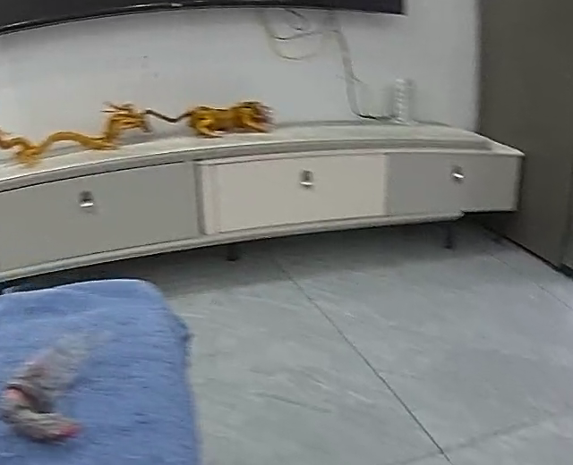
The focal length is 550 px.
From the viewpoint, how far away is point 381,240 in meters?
1.995

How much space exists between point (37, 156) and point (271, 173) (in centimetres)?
67.1

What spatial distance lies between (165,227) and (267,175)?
1.087 feet

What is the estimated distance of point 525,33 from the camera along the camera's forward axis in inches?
71.25

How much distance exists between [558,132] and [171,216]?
1339mm

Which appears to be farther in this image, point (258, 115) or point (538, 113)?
point (538, 113)

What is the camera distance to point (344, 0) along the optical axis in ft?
5.750

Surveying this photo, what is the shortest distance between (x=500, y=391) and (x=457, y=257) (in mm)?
792

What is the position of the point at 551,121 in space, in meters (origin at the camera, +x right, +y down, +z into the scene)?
(0.938, -0.450, 1.779)

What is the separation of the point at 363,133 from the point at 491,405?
0.985 meters

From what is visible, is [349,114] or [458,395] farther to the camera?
[349,114]

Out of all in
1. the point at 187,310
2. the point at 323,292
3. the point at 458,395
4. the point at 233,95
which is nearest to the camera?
the point at 458,395

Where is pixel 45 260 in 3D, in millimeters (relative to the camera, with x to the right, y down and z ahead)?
(-661, 57, 1426)

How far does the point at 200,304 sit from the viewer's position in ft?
4.878

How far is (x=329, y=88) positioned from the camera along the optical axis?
1.899m

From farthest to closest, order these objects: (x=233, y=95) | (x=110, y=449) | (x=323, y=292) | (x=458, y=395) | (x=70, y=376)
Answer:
(x=233, y=95), (x=323, y=292), (x=458, y=395), (x=70, y=376), (x=110, y=449)

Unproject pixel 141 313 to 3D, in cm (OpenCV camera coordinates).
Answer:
(-12.1, 6.7, 44.8)

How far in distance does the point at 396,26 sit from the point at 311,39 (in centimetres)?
34.7

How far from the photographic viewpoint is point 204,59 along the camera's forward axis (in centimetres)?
170.6

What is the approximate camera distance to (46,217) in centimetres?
139.5

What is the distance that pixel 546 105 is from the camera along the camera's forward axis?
5.867 feet

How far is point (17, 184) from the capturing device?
1.335 m
